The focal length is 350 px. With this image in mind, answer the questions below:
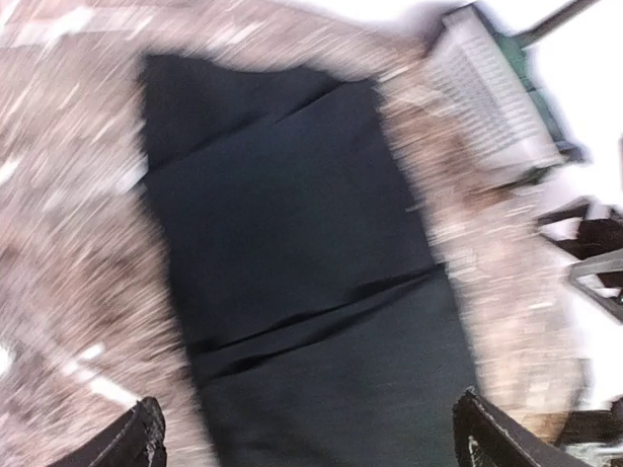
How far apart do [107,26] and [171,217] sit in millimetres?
184

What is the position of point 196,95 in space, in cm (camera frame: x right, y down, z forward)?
(-9.1, -10.9, 25.0)

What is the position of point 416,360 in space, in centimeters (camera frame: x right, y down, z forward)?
(9.4, 11.2, 28.5)

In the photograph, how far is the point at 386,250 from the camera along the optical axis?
302 mm

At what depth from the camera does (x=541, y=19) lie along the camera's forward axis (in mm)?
547

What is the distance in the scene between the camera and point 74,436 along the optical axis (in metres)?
0.136

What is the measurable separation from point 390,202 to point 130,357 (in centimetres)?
25.8

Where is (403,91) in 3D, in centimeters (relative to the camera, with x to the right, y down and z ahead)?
(12.6, -19.1, 43.3)

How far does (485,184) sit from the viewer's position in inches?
19.01

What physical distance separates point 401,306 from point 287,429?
0.475 feet

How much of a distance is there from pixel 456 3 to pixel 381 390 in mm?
590

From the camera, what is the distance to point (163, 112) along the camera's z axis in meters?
0.230

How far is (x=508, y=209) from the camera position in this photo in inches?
19.94

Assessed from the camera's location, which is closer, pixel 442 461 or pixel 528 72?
pixel 442 461

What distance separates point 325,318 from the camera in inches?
9.69

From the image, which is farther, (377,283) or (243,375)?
(377,283)

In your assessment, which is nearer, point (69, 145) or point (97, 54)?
point (69, 145)

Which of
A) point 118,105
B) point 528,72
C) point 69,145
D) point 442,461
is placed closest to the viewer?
point 69,145

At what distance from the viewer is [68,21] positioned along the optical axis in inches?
7.97

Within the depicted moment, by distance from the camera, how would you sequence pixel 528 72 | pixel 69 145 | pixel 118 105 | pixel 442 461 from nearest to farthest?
pixel 69 145 < pixel 118 105 < pixel 442 461 < pixel 528 72

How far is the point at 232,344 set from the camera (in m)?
0.205

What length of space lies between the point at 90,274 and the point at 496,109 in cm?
50.0

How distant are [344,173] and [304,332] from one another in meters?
0.144
